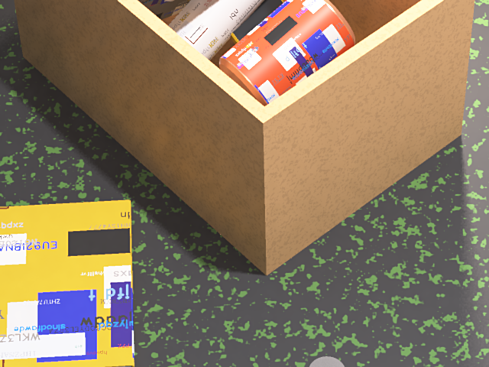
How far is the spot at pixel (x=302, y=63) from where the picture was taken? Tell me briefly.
1.77 metres or so.

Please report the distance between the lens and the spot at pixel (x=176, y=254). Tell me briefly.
I'd say 1.85 metres.

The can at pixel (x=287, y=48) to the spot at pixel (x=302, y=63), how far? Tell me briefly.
Best guess: 0.02 metres.

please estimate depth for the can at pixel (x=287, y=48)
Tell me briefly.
Close to 1.76 metres.

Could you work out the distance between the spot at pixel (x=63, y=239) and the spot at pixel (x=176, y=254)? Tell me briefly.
Looks like 0.11 metres.

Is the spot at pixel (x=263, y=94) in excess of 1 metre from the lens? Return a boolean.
True

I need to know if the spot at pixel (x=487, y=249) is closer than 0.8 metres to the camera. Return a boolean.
False

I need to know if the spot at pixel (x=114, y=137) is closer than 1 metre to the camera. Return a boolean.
False

